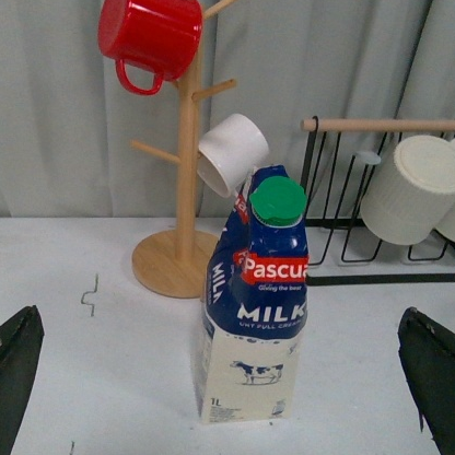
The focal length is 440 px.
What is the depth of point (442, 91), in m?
0.521
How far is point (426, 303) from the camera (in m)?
0.488
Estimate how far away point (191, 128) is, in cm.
43.6
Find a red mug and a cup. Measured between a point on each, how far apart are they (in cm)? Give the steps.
Red mug: pixel (149, 28), depth ≈ 35.3 cm
Cup: pixel (234, 147), depth ≈ 46.2 cm
Difference in the image plane ≈ 11.5 cm
Depth difference = 46.2 - 35.3 = 10.9 cm
Straight-line distance = sqrt(difference in the image plane^2 + depth difference^2) = sqrt(11.5^2 + 10.9^2) = 15.8 cm
